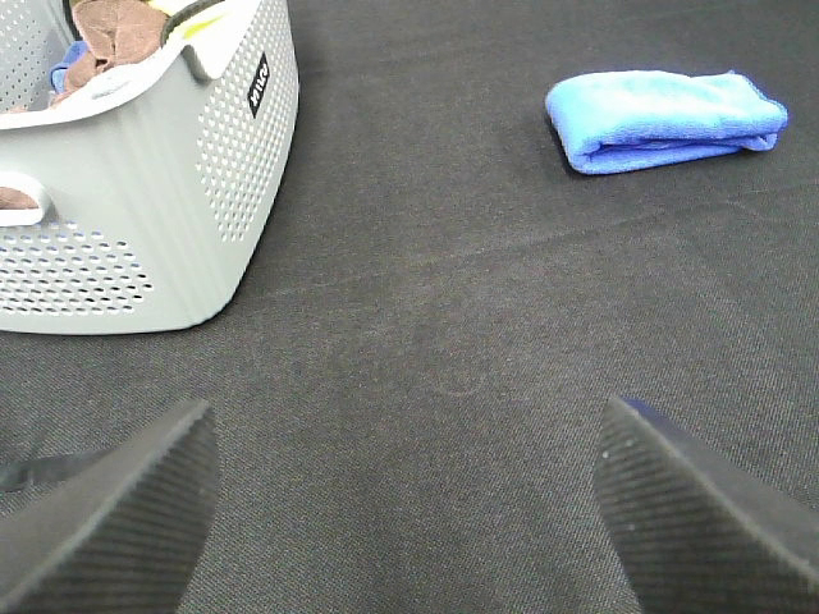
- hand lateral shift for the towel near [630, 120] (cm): 18 right
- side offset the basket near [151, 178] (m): 0.13 left
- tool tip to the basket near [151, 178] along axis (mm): 240
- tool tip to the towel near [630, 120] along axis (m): 0.40
